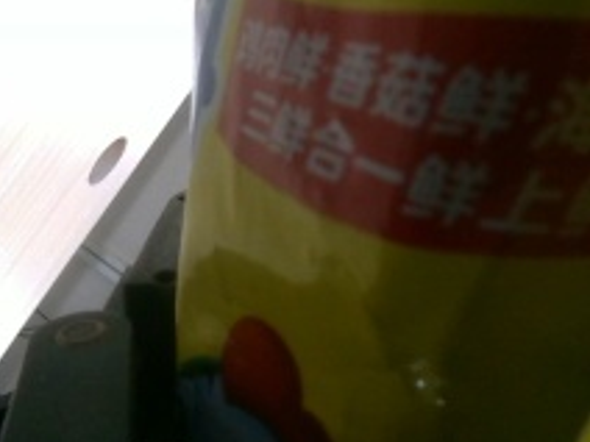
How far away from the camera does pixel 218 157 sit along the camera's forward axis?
0.067 metres

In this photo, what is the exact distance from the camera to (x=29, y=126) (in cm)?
36.0

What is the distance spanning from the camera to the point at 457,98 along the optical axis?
0.050 metres

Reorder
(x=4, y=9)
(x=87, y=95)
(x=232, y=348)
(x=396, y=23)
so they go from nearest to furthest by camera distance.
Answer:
(x=396, y=23)
(x=232, y=348)
(x=4, y=9)
(x=87, y=95)

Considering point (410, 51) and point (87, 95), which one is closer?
point (410, 51)

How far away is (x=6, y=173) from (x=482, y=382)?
1.231ft

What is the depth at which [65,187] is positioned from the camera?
1.561ft

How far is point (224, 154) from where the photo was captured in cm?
6.6

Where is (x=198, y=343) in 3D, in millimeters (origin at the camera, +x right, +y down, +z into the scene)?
(-12, 15, 74)

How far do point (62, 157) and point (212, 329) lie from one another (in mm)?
398

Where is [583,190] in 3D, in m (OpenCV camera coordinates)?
(0.024, -0.003, 0.051)

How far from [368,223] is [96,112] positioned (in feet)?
1.372

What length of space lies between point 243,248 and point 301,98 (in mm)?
19

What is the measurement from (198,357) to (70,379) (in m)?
0.015

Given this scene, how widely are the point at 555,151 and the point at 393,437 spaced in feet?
0.105

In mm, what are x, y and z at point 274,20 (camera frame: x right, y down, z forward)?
(-2, -19, 58)

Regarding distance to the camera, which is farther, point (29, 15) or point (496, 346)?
point (29, 15)

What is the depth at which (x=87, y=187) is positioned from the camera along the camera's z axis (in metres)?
0.519

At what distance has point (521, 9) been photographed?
0.046m

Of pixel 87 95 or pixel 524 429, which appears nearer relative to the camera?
pixel 524 429

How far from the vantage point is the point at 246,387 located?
70 mm

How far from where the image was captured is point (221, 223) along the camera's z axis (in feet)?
0.224

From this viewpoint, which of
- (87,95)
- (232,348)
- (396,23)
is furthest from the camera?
(87,95)
